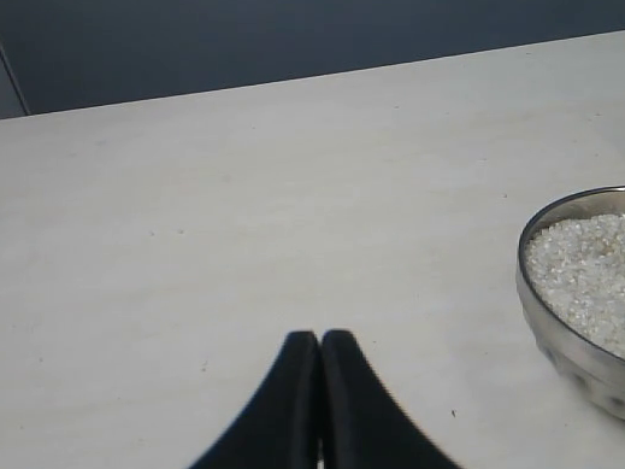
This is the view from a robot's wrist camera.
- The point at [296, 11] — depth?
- 932 millimetres from the camera.
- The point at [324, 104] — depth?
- 691 millimetres from the camera.
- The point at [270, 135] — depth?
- 635 millimetres from the camera.
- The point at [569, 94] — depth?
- 650 millimetres from the camera.
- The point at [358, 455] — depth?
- 75 millimetres from the camera.
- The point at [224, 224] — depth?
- 499 millimetres from the camera.
